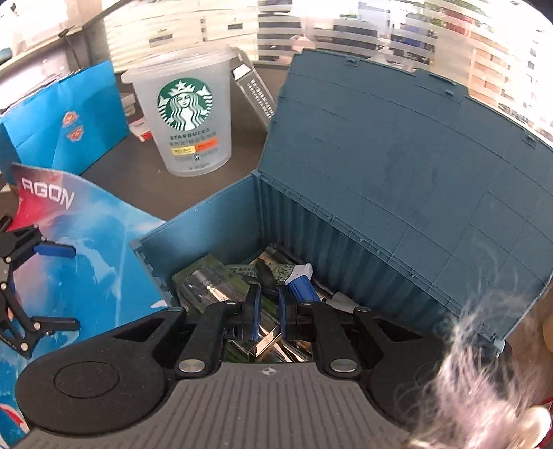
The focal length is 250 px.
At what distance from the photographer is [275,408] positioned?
0.043 m

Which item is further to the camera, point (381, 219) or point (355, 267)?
point (355, 267)

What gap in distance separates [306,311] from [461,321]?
0.091 metres

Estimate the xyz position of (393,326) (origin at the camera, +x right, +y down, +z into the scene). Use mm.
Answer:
(42, 31, 73)

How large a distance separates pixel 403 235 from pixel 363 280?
0.045 meters

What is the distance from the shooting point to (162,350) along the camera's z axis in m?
0.064

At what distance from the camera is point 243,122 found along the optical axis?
0.446 metres

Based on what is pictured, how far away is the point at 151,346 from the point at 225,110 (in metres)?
0.330

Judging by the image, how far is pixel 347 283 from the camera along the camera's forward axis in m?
0.174

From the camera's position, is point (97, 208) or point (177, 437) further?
point (97, 208)

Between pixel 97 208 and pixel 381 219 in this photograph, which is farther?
pixel 97 208

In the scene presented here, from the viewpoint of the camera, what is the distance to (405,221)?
12.6 centimetres

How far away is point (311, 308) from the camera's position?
9.3cm

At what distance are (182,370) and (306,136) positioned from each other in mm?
151

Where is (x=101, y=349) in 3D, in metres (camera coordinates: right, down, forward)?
(-0.045, 0.033, 0.055)

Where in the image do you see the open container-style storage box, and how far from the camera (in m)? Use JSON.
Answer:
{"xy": [397, 193], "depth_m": 0.126}

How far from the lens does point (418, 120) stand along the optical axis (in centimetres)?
11.0

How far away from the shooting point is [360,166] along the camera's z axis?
5.49 inches
